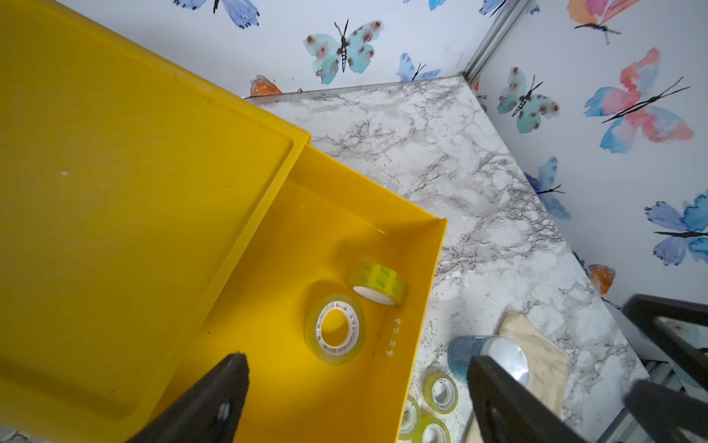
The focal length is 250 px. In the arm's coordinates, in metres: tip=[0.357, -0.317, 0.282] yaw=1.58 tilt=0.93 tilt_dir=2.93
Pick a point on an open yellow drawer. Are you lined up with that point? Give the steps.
Open yellow drawer: at (428, 275)
Spot straight below the gripper: (319, 357)
Gap right in the image ≈ 0.071 m
Gap up in the image ≈ 0.050 m
Image right, in the arm's axes = (cos(yaw), sin(yaw)) = (cos(1.58), sin(1.58)) = (-0.009, 1.000)
Image up, in the arm's axes = (-sin(yaw), cos(yaw)) = (-1.000, -0.009)
Move = gap right × image right + gap up × image up = 0.071 × (-0.009, 1.000) + 0.050 × (-1.000, -0.009) = (-0.051, 0.071) m
New position = tip + move = (0.357, -0.317) + (-0.051, 0.071) = (0.306, -0.246) m
Distance to move = √((-0.051)² + 0.071²) = 0.087 m
Lined up (within 0.02 m)? 0.087 ≥ 0.02, so no
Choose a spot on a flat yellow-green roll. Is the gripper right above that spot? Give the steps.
Flat yellow-green roll: at (335, 327)
Spot straight below the gripper: (319, 357)
Gap right in the image ≈ 0.013 m
Gap up in the image ≈ 0.019 m
Image right, in the arm's axes = (cos(yaw), sin(yaw)) = (cos(1.58), sin(1.58)) = (-0.009, 1.000)
Image up, in the arm's axes = (-sin(yaw), cos(yaw)) = (-1.000, -0.009)
Move = gap right × image right + gap up × image up = 0.013 × (-0.009, 1.000) + 0.019 × (-1.000, -0.009) = (-0.019, 0.013) m
New position = tip + move = (0.357, -0.317) + (-0.019, 0.013) = (0.338, -0.304) m
Distance to move = √((-0.019)² + 0.013²) = 0.023 m
Lined up (within 0.02 m)? 0.023 ≥ 0.02, so no
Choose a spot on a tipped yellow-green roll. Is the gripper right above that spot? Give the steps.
Tipped yellow-green roll: at (377, 283)
Spot straight below the gripper: (319, 357)
Gap right in the image ≈ 0.037 m
Gap up in the image ≈ 0.047 m
Image right, in the arm's axes = (cos(yaw), sin(yaw)) = (cos(1.58), sin(1.58)) = (-0.009, 1.000)
Image up, in the arm's axes = (-sin(yaw), cos(yaw)) = (-1.000, -0.009)
Move = gap right × image right + gap up × image up = 0.037 × (-0.009, 1.000) + 0.047 × (-1.000, -0.009) = (-0.047, 0.037) m
New position = tip + move = (0.357, -0.317) + (-0.047, 0.037) = (0.310, -0.280) m
Distance to move = √((-0.047)² + 0.037²) = 0.060 m
Lined up (within 0.02 m)? 0.060 ≥ 0.02, so no
